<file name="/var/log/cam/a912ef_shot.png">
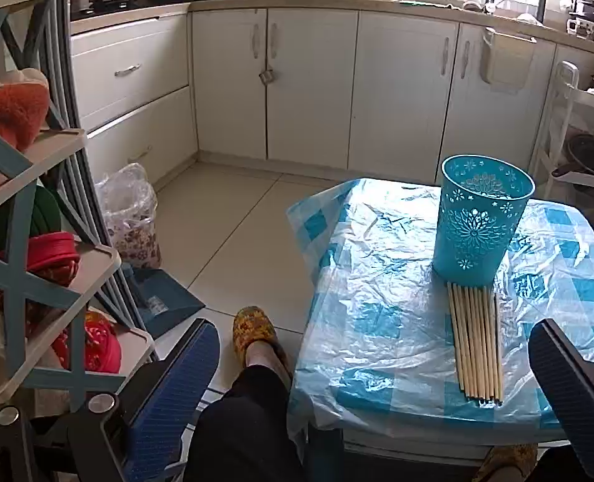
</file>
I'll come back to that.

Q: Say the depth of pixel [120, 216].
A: about 101.6 cm
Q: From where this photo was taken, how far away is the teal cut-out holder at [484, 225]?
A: about 43.3 cm
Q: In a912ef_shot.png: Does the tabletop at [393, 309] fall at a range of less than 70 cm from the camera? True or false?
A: true
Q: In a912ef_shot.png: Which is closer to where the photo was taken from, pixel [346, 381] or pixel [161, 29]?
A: pixel [346, 381]
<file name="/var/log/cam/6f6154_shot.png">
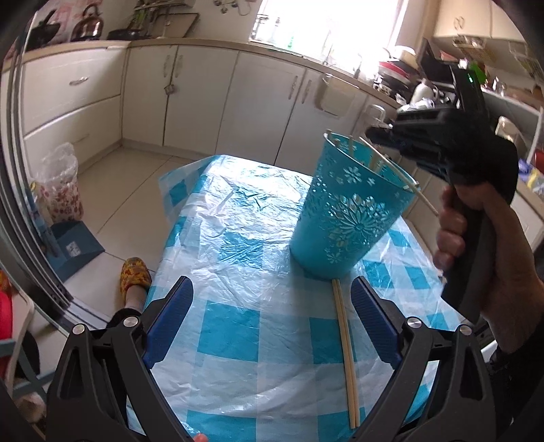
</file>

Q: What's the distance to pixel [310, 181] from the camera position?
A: about 47.5 cm
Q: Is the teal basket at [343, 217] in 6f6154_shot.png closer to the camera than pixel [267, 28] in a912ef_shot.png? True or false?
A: true
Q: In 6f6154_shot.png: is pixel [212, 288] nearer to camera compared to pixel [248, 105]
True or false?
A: true
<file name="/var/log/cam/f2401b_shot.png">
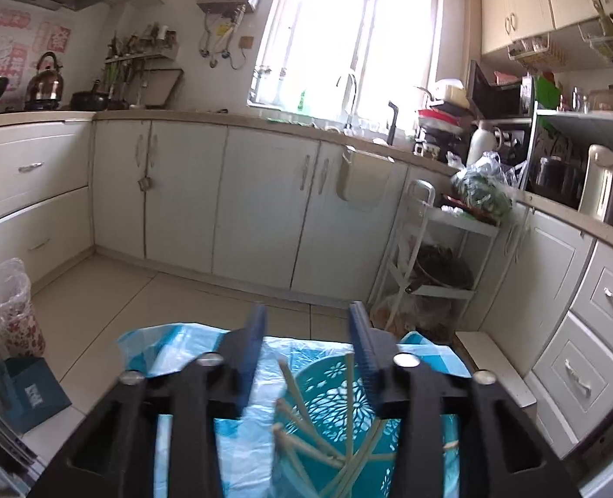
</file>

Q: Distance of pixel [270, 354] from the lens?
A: about 36.7 cm
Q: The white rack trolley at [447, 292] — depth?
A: about 91.7 cm
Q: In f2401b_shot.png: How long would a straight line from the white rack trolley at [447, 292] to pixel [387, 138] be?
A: about 90.6 cm
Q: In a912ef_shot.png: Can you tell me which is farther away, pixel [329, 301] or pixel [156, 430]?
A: pixel [329, 301]
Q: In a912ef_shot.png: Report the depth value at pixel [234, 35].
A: about 140.8 cm
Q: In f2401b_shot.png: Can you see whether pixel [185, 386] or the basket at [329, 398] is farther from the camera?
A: the basket at [329, 398]
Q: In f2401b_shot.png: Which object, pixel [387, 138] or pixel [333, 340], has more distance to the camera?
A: pixel [387, 138]
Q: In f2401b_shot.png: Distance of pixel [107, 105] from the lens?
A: about 100.6 cm
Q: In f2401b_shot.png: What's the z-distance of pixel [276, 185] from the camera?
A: about 103.2 cm
